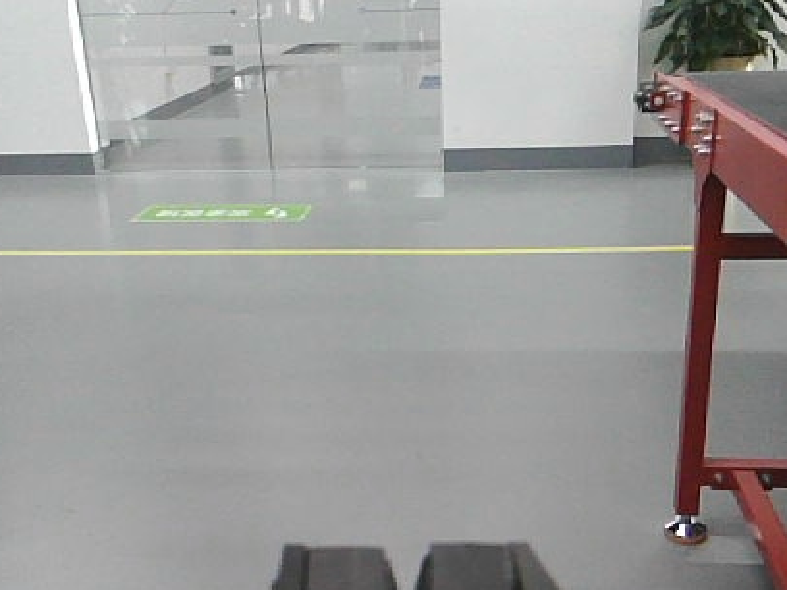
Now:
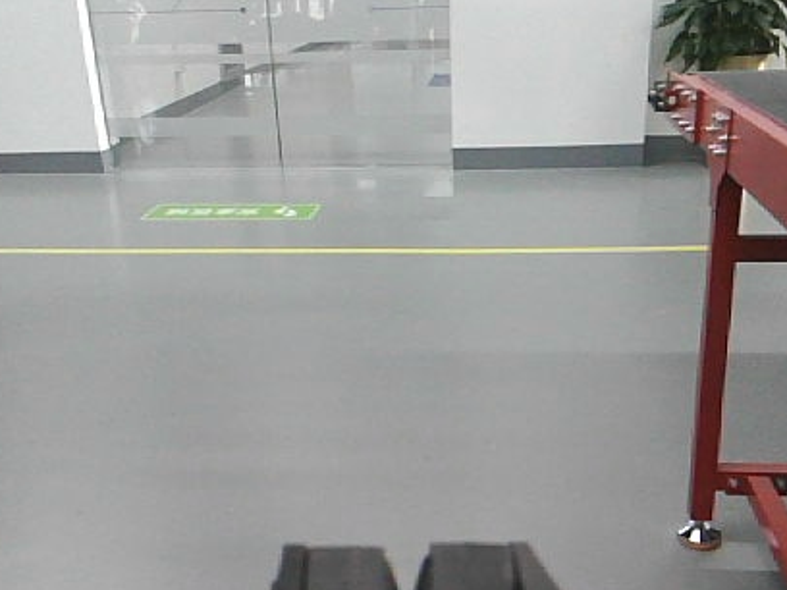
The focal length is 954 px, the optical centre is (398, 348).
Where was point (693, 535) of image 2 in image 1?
[679, 529]
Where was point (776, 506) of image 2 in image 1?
[761, 500]
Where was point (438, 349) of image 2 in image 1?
[429, 349]
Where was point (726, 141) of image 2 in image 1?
[710, 141]
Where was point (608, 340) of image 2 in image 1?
[597, 339]
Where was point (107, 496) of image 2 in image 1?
[100, 495]
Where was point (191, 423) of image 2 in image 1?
[184, 422]
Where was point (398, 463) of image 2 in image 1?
[389, 461]
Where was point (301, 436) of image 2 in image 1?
[293, 435]
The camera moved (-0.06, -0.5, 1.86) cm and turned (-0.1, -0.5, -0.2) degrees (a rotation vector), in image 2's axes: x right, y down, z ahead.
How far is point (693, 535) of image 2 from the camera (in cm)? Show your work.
In image 1: (679, 529)
Lens distortion: small
Without the rotation = (679, 529) rotated by (0.1, 0.5, 0.2) degrees = (687, 529)
Shift in x = 687 − 693 = -6 px, too small to triangulate
Depth ≈ 174.5 cm
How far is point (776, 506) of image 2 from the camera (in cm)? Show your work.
In image 1: (761, 500)
Lens distortion: small
Without the rotation = (761, 500) rotated by (0.1, 0.5, 0.2) degrees = (770, 500)
Shift in x = 770 − 776 = -6 px, too small to triangulate
Depth ≈ 160.4 cm
